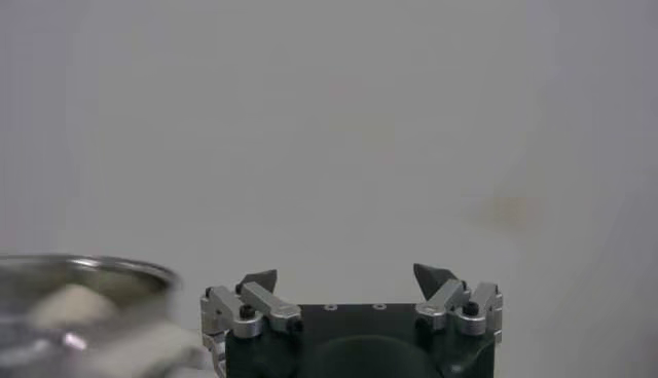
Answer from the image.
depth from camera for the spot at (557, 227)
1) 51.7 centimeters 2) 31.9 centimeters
1

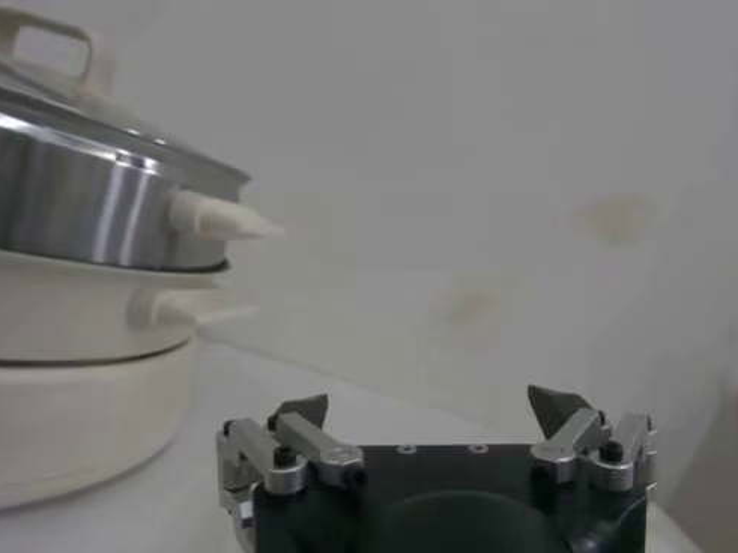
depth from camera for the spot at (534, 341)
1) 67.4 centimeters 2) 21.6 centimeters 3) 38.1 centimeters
1

